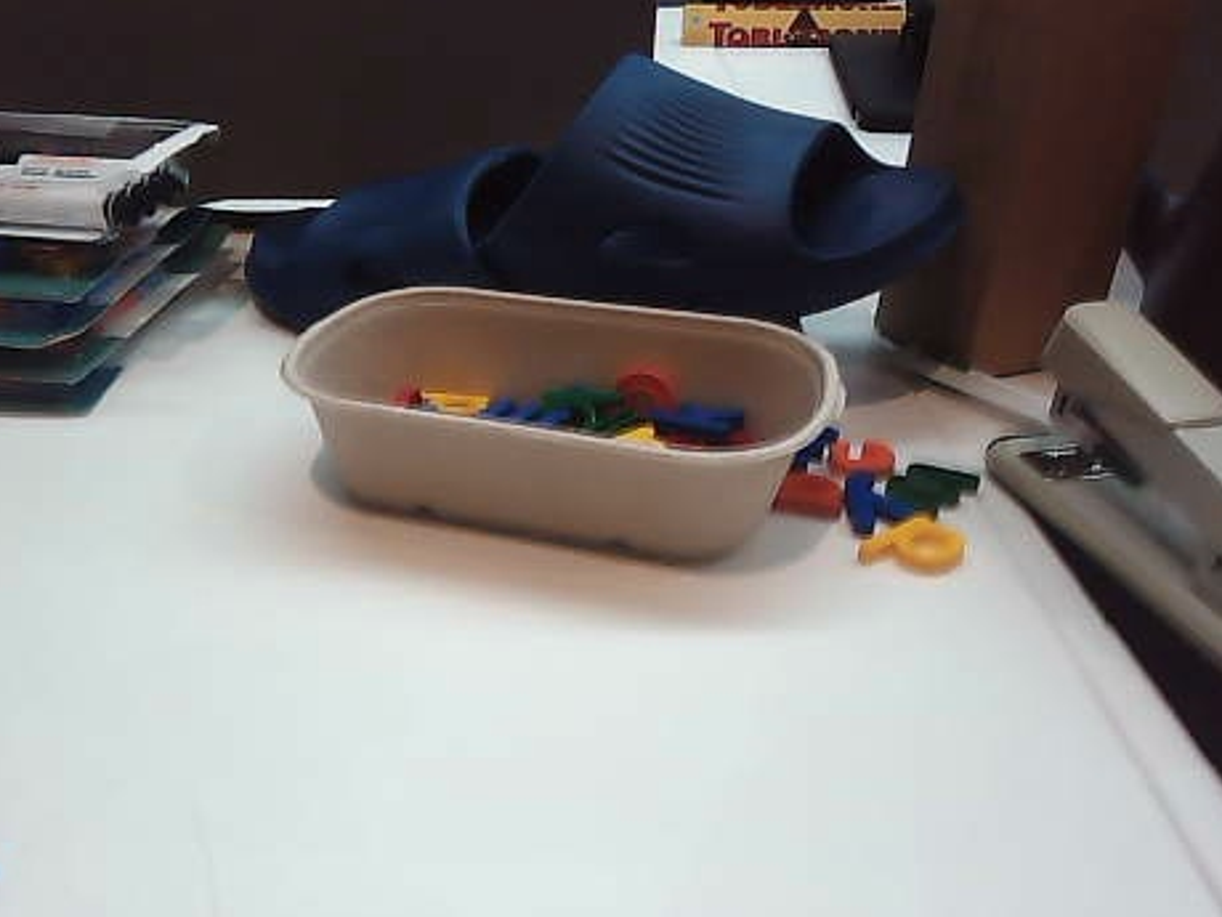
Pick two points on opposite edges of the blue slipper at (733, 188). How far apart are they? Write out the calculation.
Physical span ≈ 26.2 cm
Endpoints: (353, 192), (951, 186)
Span in the image = √((951 − 353)² + (192 − 186)²) = 598 px
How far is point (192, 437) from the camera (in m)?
0.49
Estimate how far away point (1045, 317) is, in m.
0.51
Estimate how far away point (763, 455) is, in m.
0.36
